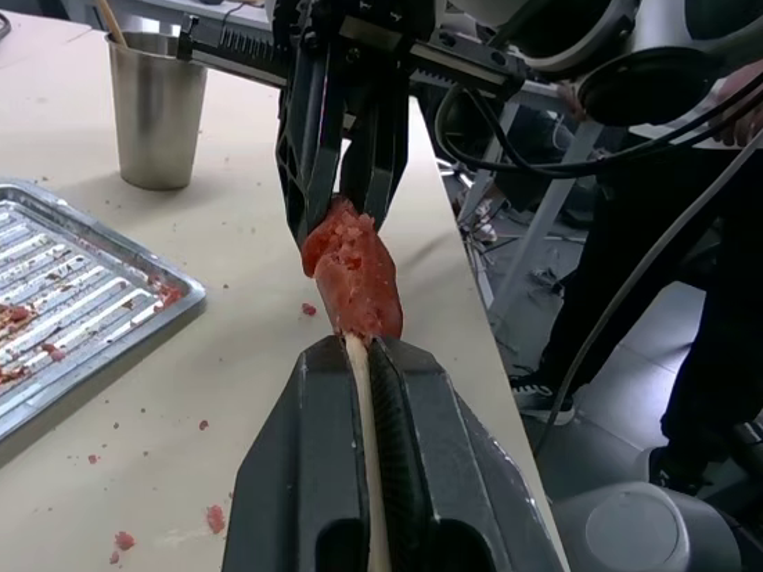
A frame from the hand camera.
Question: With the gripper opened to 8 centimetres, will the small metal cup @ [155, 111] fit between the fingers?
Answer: Yes

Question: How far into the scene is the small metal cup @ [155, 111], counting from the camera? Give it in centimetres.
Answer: Roughly 34.2 centimetres from the viewpoint.

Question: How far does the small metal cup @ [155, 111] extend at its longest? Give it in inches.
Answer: Probably 3.9 inches.

